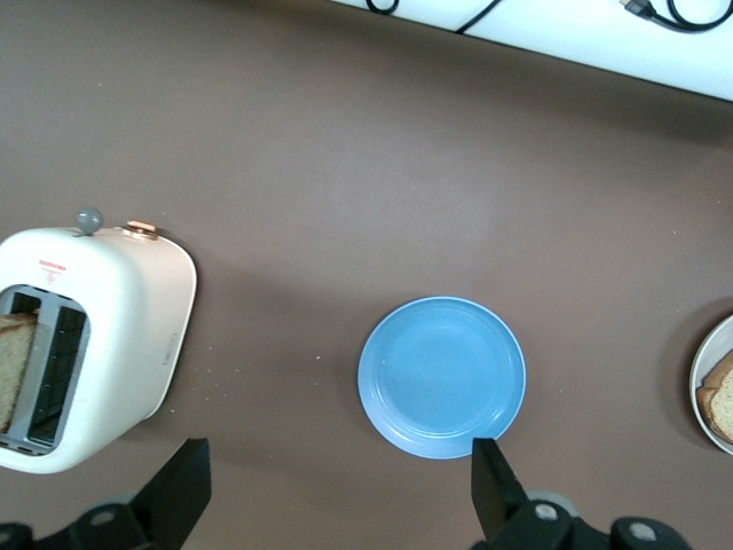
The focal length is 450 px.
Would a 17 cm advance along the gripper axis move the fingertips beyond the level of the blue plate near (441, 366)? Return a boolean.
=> false
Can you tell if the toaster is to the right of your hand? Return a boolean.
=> false
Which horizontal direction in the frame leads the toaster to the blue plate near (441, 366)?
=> right
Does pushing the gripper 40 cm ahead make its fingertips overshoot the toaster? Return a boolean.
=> true
